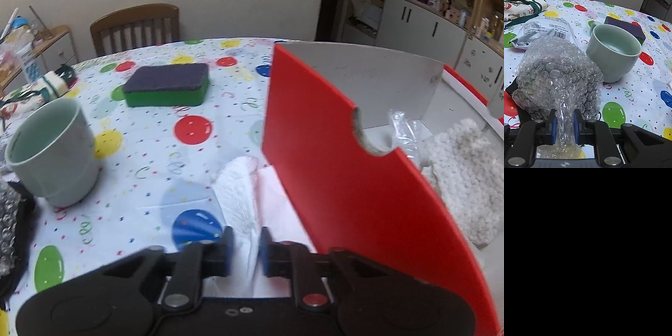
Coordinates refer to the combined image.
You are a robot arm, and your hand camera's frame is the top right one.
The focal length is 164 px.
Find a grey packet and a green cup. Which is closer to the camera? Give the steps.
Grey packet: pixel (544, 31), depth ≈ 28.4 cm
Green cup: pixel (613, 52), depth ≈ 21.7 cm
Compare the depths: 21.7 < 28.4
Answer: green cup
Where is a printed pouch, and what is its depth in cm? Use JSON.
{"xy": [514, 6], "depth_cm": 35.1}
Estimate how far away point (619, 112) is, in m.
0.234
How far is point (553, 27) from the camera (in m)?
0.289
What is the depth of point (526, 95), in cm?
15.7
